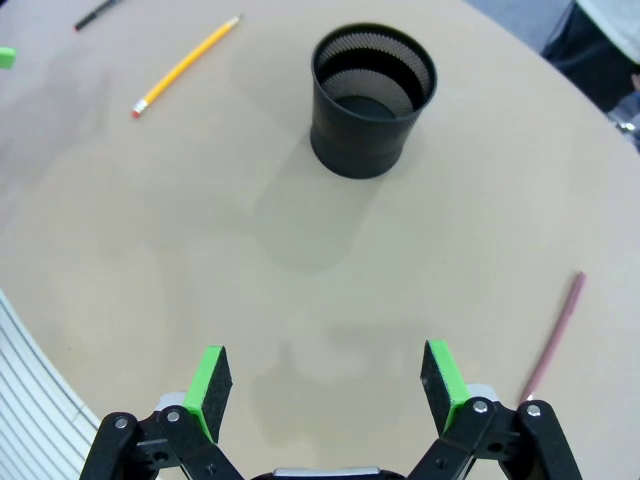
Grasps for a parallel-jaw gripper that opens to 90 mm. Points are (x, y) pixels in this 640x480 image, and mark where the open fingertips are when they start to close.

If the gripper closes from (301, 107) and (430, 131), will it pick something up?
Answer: Yes

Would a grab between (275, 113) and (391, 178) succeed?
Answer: No

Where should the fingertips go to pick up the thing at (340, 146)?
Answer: [[305, 85], [430, 107]]

